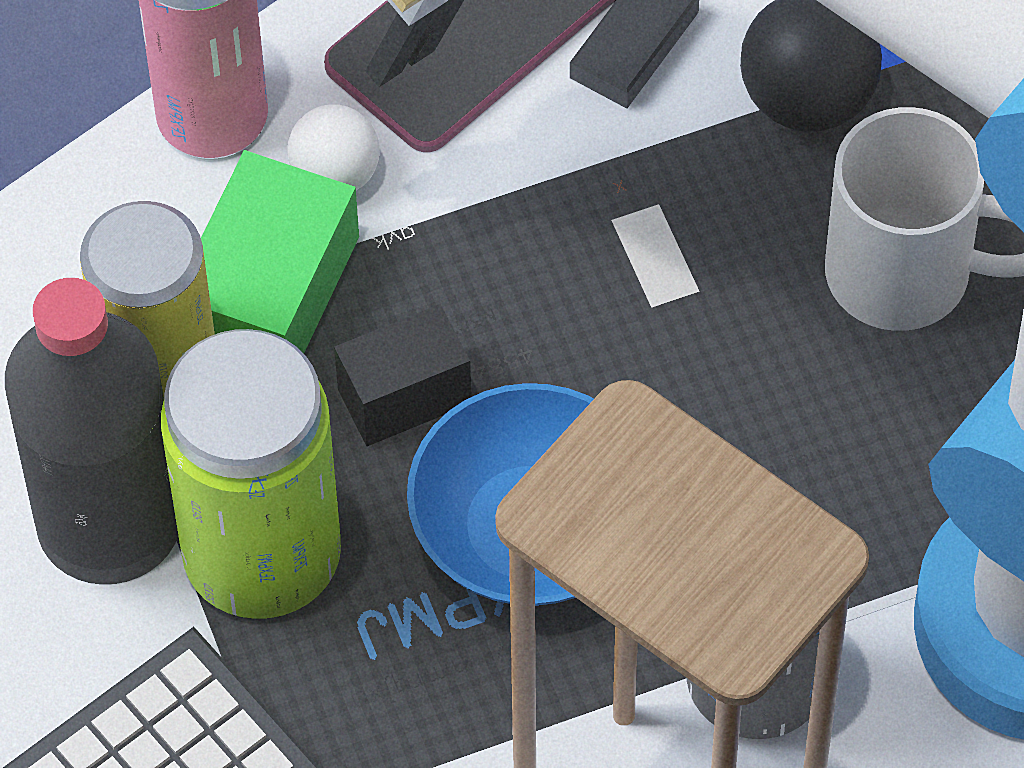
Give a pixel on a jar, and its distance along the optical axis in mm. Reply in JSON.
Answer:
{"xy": [251, 473], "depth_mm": 1873}

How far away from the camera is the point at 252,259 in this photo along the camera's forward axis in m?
2.032

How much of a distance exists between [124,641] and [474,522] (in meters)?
0.165

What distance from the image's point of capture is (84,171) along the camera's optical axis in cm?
210.8

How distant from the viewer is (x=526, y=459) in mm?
2025

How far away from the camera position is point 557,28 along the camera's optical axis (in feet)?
7.003

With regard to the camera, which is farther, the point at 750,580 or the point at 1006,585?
the point at 1006,585

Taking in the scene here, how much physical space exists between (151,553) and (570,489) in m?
0.348

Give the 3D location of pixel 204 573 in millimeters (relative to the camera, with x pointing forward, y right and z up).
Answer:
(1966, -135, -83)

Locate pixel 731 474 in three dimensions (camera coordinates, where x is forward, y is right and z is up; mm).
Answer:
(1702, 83, -34)

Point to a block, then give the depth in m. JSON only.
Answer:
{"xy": [277, 248], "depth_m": 2.035}

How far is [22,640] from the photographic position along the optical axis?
6.531ft

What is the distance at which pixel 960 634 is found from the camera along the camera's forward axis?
1949mm

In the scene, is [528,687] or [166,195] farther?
[166,195]

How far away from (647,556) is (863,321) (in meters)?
0.405

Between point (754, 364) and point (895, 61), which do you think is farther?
point (895, 61)

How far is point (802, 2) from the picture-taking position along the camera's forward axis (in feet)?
6.805

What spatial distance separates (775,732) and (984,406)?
0.212 metres

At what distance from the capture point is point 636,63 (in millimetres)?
2115
